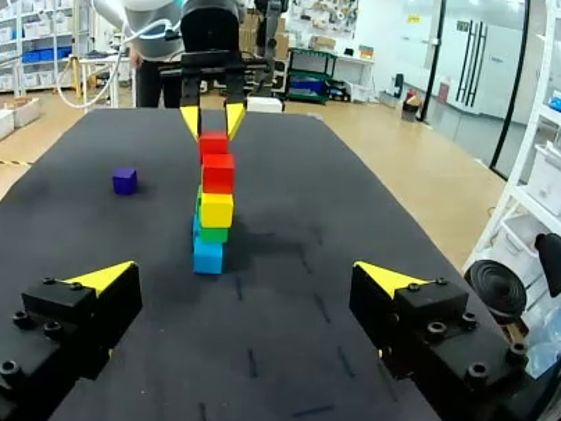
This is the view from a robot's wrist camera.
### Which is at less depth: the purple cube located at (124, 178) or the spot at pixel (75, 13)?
The purple cube located at (124, 178).

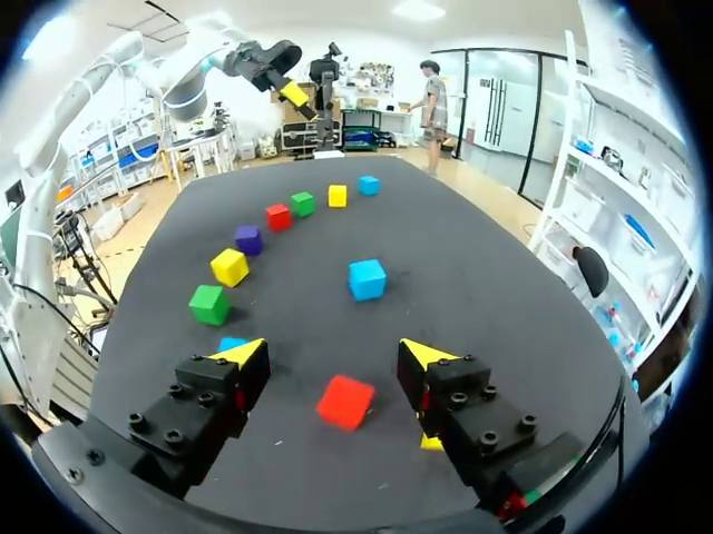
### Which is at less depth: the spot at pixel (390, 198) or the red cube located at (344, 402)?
The red cube located at (344, 402).

